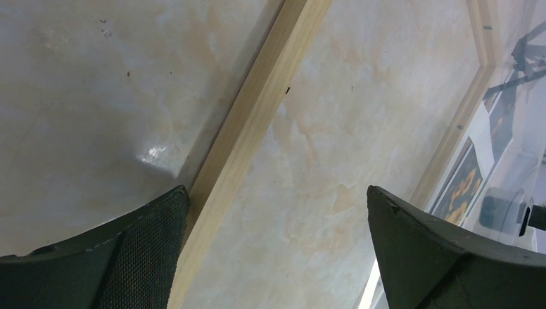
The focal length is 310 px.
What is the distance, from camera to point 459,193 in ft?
1.773

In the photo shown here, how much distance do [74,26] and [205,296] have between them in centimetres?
16.6

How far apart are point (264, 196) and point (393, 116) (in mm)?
151

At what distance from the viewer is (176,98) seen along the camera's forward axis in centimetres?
13.6

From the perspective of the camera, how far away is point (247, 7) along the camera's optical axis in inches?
5.59

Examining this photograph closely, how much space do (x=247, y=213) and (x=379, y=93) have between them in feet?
0.472

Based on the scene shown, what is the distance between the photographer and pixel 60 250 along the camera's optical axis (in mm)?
73

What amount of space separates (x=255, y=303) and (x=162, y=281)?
5.69 inches

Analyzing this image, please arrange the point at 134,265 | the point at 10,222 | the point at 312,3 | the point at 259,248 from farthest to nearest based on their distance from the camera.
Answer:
the point at 259,248 → the point at 312,3 → the point at 10,222 → the point at 134,265

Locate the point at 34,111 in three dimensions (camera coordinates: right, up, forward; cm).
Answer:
(-8.2, 1.5, 10.5)

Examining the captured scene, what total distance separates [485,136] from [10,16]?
0.615 m

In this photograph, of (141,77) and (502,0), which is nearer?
(141,77)

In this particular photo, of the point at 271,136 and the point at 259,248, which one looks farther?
the point at 259,248

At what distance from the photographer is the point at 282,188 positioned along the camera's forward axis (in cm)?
20.7

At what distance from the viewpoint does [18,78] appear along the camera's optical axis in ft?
0.324

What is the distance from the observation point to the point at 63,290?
0.202ft

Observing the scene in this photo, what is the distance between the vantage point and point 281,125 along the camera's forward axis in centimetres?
18.5

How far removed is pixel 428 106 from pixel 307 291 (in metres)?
0.226

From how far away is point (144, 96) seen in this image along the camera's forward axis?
4.99 inches

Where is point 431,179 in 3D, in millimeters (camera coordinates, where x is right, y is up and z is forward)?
(210, -34, 397)

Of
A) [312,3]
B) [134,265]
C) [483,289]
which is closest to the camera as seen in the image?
[483,289]

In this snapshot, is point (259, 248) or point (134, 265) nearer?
point (134, 265)

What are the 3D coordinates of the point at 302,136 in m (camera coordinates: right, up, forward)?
(0.020, 0.012, 0.202)
